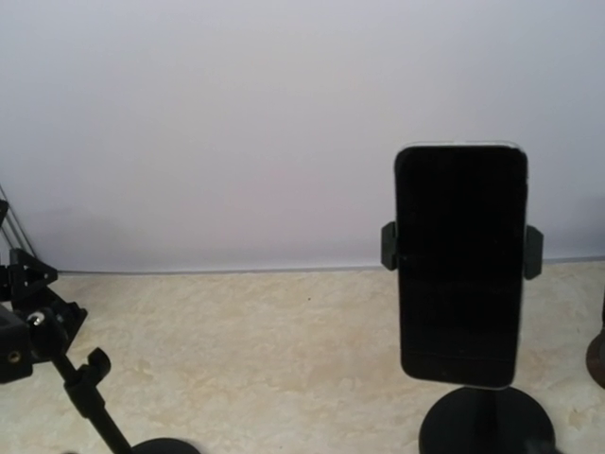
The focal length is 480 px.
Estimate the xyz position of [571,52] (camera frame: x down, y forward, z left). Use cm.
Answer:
(-18.8, 46.0, -29.4)

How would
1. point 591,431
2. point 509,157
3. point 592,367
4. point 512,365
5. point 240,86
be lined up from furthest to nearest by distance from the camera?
point 240,86 → point 592,367 → point 591,431 → point 512,365 → point 509,157

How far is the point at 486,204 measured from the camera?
238 millimetres

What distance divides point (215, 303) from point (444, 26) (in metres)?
0.460

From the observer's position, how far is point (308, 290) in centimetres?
63.5

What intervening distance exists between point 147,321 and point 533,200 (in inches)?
21.29

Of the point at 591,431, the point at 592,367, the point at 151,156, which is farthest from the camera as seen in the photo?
the point at 151,156

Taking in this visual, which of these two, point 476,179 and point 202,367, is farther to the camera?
point 202,367

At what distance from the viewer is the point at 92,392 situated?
0.338 meters

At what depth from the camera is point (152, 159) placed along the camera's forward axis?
713mm

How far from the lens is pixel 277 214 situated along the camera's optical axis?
0.689 metres

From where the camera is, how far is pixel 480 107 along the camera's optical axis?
0.524 m

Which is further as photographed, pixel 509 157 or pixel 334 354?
pixel 334 354

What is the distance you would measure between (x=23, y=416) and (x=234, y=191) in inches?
16.39

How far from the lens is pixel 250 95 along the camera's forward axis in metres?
0.610

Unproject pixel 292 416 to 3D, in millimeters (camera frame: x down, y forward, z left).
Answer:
(184, 451, 5)

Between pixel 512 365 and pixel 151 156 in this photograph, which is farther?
pixel 151 156

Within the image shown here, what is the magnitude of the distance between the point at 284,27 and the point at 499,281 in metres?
0.424

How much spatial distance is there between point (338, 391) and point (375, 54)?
37.2cm

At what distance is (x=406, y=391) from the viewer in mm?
443

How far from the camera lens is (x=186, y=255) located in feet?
2.590

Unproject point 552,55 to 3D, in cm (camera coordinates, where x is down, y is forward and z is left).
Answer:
(-18.6, 46.9, -27.5)

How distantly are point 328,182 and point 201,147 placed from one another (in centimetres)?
18.9
